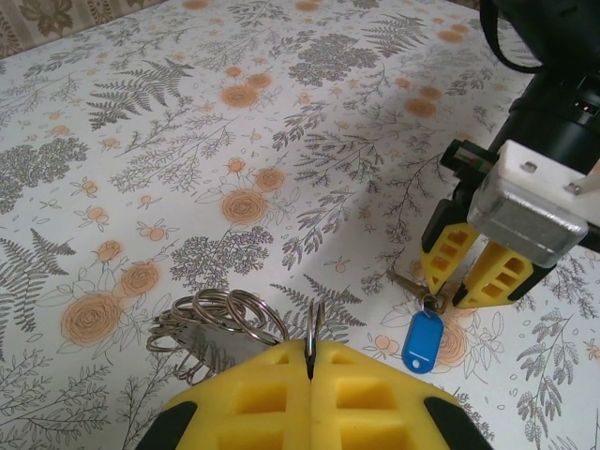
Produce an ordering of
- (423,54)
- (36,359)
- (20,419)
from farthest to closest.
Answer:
(423,54), (36,359), (20,419)

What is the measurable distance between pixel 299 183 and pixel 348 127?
0.347 ft

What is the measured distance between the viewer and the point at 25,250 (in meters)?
0.289

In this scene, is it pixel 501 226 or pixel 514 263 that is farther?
pixel 514 263

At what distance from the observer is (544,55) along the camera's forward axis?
0.618 feet

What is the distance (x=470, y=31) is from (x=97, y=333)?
2.174 ft

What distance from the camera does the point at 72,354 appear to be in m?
0.243

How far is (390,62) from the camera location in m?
0.511

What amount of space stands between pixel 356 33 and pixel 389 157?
0.284 m

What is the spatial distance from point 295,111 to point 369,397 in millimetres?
390

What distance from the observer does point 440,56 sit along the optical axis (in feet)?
1.737

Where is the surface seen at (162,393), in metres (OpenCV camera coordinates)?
(-0.090, 0.108, 0.233)

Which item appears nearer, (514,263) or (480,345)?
(514,263)

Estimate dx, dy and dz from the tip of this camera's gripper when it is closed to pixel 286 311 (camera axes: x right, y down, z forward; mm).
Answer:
(-14, 30, 179)

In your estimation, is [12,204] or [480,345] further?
[12,204]

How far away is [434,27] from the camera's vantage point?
58.8cm

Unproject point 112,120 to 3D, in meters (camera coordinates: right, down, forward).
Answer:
(-0.208, -0.114, 0.394)

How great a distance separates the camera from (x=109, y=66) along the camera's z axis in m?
0.459

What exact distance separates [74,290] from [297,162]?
22.4cm

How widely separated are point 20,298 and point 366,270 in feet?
0.859

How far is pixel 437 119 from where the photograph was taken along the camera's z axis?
434mm

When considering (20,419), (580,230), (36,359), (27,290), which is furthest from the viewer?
(27,290)

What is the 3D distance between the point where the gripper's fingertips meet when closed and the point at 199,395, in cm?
3.4

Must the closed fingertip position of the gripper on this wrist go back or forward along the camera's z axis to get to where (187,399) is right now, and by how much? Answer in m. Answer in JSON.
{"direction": "back", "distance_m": 0.028}

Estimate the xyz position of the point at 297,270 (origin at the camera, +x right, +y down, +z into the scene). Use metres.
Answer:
(-0.004, 0.036, 0.295)

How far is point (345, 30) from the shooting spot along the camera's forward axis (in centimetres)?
56.1

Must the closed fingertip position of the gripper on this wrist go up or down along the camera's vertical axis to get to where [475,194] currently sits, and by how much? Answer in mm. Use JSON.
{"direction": "up", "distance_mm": 50}
